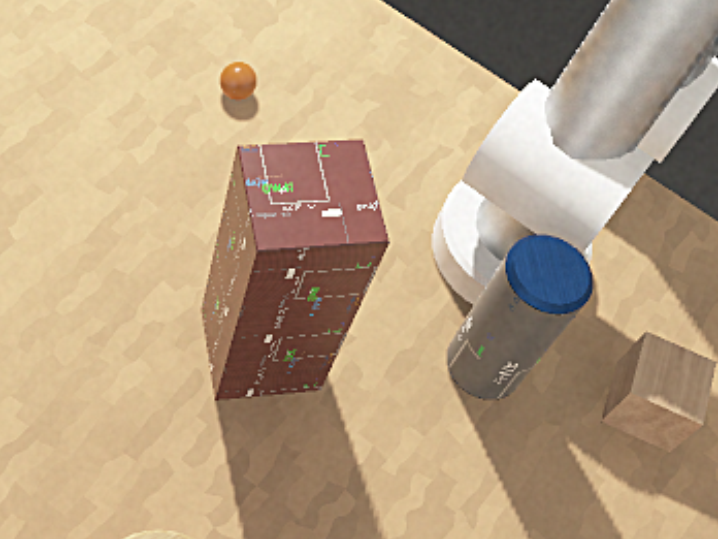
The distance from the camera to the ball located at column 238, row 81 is thirty-four inches.
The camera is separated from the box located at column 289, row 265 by twenty-four inches.
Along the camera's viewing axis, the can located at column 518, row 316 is twenty-eight inches out.
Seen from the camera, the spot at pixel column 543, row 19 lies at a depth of ninety-one inches.
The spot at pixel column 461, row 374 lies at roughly thirty-one inches from the camera.
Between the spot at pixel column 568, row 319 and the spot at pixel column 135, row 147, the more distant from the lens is the spot at pixel column 135, row 147.
